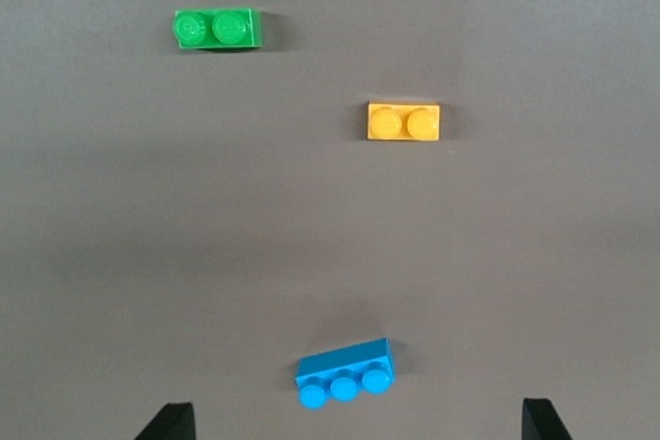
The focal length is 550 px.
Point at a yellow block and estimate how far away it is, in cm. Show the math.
Location: (404, 123)
Endpoints: (368, 121), (439, 121)
Span in pixels = 439 - 368 = 71 px
Actual span: about 6.3 cm
Depth = focal length * actual span / span in pixels = 550 * 6.3 / 71 = 48.8 cm
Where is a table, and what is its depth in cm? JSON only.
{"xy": [358, 437], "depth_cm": 61.8}
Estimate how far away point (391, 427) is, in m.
0.61
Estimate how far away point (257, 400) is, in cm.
60.0
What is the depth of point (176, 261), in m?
0.55
